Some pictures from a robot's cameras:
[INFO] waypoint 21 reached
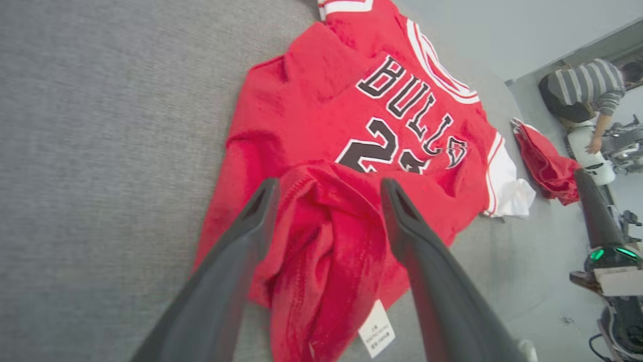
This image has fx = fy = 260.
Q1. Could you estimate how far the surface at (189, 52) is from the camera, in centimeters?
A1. 15.4

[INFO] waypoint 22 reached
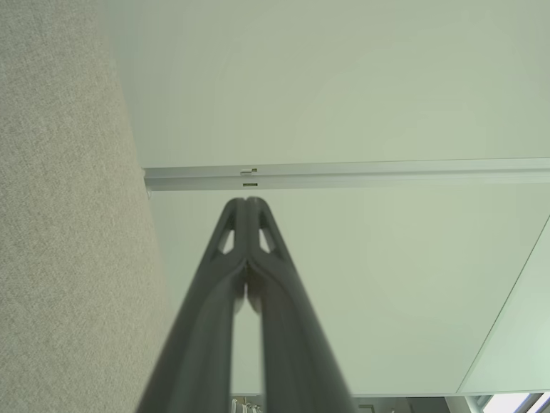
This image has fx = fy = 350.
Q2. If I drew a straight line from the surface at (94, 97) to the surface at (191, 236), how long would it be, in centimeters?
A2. 57.4

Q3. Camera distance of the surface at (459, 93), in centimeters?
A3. 63.6

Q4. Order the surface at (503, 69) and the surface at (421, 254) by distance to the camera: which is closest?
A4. surface at (503, 69)

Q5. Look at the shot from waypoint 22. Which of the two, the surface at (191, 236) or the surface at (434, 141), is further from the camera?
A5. surface at (191, 236)

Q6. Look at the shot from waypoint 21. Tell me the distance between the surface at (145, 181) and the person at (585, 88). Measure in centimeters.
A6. 317.9

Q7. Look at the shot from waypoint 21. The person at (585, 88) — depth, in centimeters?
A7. 208.2

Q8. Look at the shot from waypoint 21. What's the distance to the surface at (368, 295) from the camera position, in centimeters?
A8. 14.8

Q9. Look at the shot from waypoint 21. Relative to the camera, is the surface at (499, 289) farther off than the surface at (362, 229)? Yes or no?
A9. Yes

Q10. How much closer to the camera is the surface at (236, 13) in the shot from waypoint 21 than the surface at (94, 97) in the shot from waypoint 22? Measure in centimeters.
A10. 10.3

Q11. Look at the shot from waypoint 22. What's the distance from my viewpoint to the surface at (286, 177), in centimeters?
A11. 73.2

